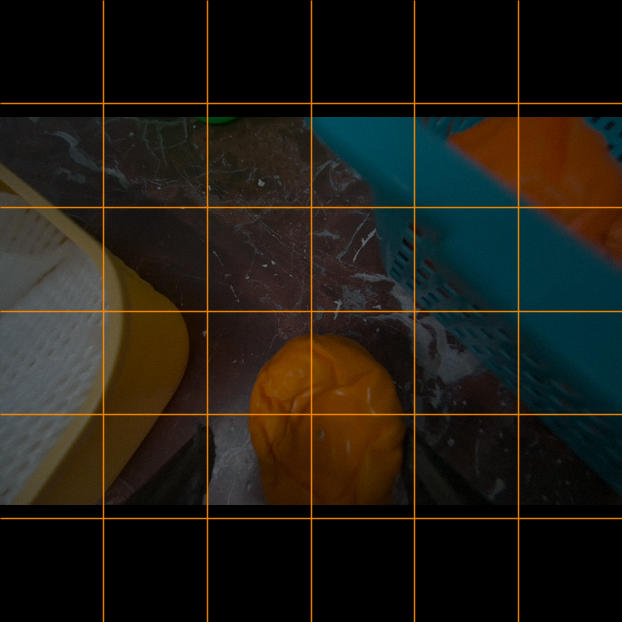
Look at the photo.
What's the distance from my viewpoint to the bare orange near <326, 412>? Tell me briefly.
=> 3.2 inches, roughly.
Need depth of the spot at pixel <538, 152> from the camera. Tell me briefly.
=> Roughly 2.8 inches from the viewpoint.
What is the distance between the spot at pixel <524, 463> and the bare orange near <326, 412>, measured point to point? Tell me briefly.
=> Around 4.6 inches, point to point.
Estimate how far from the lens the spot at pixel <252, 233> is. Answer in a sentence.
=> That's 6.3 inches.
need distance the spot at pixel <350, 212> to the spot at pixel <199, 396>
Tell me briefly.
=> Best guess: 6.0 inches.
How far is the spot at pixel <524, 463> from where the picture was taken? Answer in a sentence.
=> It's 4.4 inches away.
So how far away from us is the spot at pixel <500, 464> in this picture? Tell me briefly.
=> About 4.5 inches from the camera.
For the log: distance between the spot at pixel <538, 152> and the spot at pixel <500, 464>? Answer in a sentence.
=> It's about 5.2 inches.
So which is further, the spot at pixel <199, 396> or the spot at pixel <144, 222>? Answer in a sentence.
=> The spot at pixel <144, 222>, it's more distant.
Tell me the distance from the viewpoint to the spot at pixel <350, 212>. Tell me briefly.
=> Looks like 6.1 inches.
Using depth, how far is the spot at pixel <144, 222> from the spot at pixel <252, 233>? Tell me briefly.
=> Just about 3.5 inches.
